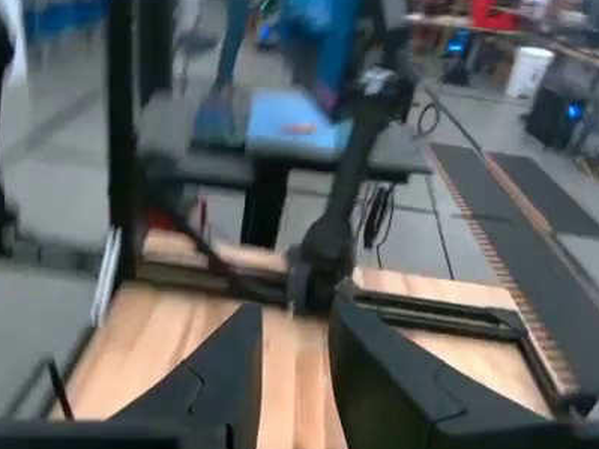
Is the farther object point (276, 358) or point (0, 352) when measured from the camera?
point (0, 352)

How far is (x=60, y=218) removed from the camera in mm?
2282

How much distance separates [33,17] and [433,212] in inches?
128.98

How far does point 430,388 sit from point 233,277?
0.790 m

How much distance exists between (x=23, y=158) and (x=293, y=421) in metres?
2.702

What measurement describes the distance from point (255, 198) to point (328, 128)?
26.9 centimetres

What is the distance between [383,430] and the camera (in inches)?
2.97

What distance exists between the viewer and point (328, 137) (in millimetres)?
1255

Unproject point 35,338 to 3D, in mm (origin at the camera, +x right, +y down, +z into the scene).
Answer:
(-1033, 447, 1793)

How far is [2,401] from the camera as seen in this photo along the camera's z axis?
1.539 meters

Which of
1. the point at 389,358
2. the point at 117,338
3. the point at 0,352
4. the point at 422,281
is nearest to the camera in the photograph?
the point at 389,358

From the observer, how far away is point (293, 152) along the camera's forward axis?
3.891ft

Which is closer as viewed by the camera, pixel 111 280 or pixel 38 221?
pixel 111 280

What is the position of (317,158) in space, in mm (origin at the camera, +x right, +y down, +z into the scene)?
(40, -157, 1187)

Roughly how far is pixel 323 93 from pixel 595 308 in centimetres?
236.3

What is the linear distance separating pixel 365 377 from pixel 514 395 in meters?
0.847

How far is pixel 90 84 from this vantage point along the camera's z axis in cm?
396.1

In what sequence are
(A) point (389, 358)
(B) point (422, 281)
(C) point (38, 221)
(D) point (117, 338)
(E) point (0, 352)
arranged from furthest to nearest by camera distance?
(C) point (38, 221) → (E) point (0, 352) → (B) point (422, 281) → (D) point (117, 338) → (A) point (389, 358)

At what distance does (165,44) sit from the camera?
6.067ft

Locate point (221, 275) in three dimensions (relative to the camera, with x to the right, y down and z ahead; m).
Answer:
(-0.140, 0.091, 0.860)

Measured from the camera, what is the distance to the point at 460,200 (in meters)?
3.642

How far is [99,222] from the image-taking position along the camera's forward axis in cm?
231.6
